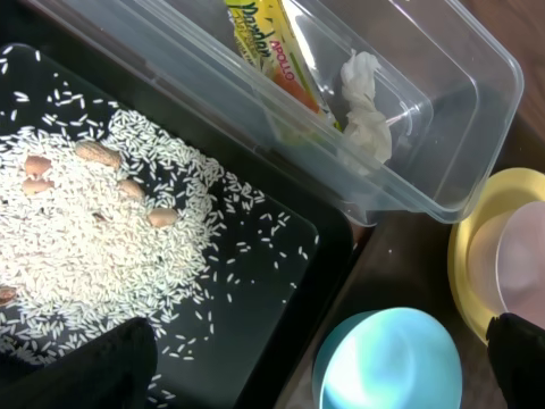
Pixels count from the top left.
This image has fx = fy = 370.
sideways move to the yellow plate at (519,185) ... 20 cm right
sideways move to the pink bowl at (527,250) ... 20 cm right
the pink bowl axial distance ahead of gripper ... 22 cm
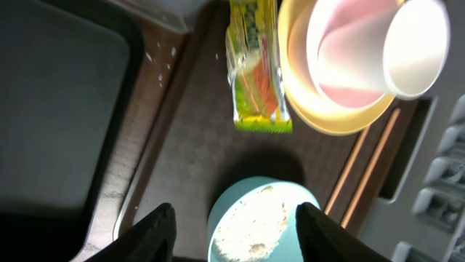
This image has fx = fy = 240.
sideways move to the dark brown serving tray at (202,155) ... 3 cm left
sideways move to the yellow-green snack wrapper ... 2 cm right
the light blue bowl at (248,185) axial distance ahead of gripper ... 11 cm
